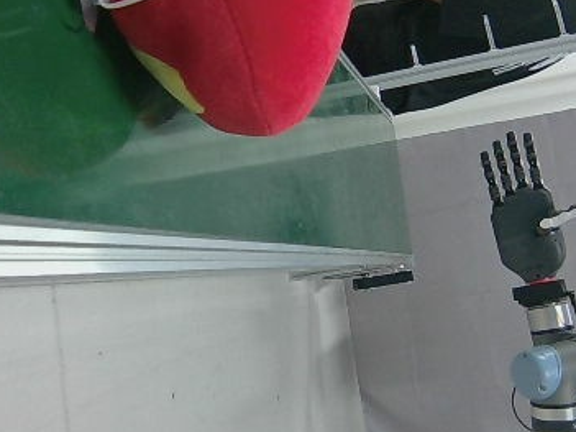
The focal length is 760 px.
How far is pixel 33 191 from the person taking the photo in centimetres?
27.2

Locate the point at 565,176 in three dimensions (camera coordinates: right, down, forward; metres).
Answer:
(0.609, -0.087, 1.677)

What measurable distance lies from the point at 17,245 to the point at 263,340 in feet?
2.959

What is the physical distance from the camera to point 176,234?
0.393m

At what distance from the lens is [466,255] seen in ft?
5.672

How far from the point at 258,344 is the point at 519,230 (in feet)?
1.774

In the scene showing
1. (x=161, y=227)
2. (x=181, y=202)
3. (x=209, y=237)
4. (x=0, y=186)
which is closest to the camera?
(x=0, y=186)

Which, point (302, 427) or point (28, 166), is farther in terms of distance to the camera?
point (302, 427)

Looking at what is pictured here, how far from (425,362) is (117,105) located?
4.919 feet

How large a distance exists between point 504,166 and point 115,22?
117.2cm

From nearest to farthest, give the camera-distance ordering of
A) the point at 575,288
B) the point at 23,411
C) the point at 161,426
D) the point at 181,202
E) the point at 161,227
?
1. the point at 161,227
2. the point at 181,202
3. the point at 23,411
4. the point at 161,426
5. the point at 575,288

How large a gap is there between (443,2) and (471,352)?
0.875 metres

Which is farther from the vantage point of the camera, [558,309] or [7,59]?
[558,309]

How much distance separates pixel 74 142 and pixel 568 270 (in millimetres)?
1535

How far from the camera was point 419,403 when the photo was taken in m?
1.742

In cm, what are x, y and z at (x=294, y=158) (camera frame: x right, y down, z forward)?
(0.6, -5.2, 68.1)

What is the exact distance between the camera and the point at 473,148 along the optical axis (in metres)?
1.744

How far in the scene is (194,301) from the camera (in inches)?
36.33

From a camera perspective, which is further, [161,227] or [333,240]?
[333,240]

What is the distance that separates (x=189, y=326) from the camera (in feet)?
2.938

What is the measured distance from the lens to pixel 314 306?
4.864 feet

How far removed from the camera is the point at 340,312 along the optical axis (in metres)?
1.710

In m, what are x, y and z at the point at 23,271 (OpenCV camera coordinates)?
(-0.093, 0.020, 0.263)
